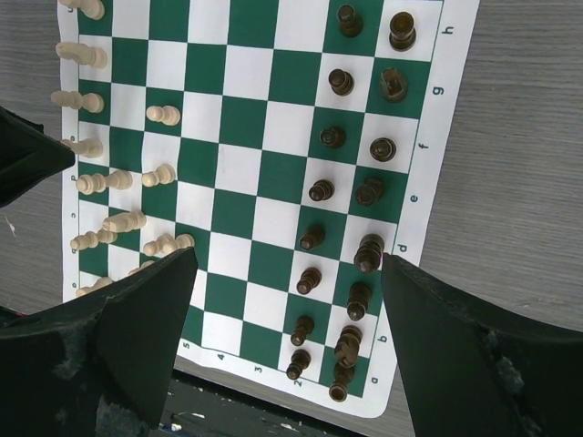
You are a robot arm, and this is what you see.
Name the horizontal direction in the image that the board seen at column 243, row 67 should be moved to align with the gripper.
Options: left | right

right

If someone slid the dark brown pawn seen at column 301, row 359 over to the board seen at column 243, row 67, would it travel up or down in the frame?
Options: up | down

up

